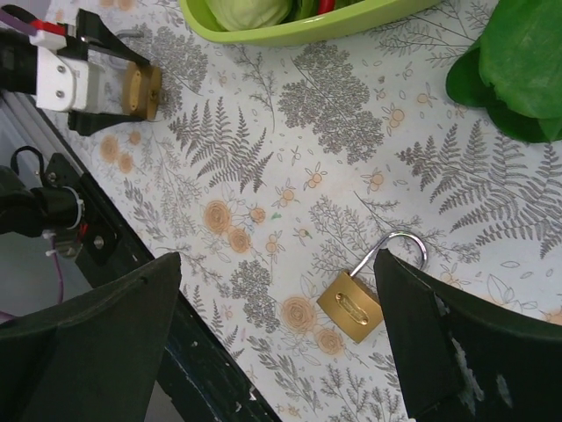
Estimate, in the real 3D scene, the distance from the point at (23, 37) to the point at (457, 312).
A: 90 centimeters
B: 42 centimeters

B

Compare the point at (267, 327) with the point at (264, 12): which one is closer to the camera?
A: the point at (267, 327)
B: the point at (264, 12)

B

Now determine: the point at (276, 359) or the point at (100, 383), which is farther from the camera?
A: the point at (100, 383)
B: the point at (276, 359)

B

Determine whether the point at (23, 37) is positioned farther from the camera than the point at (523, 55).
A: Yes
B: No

A

